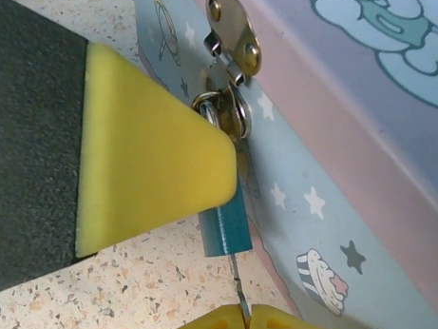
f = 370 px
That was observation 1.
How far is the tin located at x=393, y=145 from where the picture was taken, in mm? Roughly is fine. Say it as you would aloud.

Fifty-four millimetres

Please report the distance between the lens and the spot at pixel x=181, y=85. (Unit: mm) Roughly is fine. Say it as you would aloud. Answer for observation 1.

One hundred forty-seven millimetres

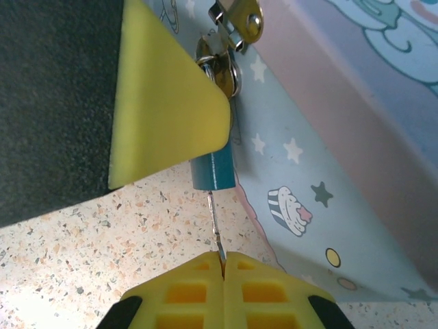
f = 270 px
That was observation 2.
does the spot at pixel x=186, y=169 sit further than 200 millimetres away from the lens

No

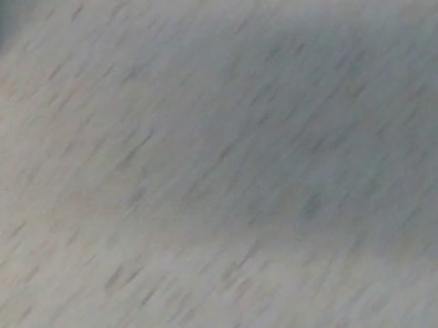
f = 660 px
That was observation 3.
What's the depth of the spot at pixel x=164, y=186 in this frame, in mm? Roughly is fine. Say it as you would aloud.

Two hundred eighty-seven millimetres

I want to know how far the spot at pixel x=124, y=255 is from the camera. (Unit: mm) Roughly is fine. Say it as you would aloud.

Two hundred seventy-six millimetres

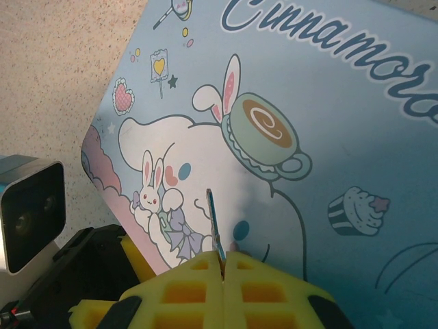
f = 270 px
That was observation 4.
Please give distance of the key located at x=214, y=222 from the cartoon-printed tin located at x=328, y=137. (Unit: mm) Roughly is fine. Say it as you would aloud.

Fifty-two millimetres

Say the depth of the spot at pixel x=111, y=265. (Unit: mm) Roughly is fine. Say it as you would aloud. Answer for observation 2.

One hundred forty-seven millimetres

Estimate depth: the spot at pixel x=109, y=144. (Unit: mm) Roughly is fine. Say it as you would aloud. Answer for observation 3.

Two hundred ninety-four millimetres

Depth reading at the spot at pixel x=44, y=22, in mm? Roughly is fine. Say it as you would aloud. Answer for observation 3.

Three hundred nineteen millimetres

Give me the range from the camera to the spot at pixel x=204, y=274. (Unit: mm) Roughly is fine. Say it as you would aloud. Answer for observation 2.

Seventy-five millimetres

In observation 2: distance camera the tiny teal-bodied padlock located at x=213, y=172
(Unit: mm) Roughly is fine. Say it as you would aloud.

Eighty-five millimetres

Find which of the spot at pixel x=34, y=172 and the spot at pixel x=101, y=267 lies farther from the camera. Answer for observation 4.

The spot at pixel x=101, y=267

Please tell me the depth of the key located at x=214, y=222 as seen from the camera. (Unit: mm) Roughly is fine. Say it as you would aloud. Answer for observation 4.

One hundred four millimetres

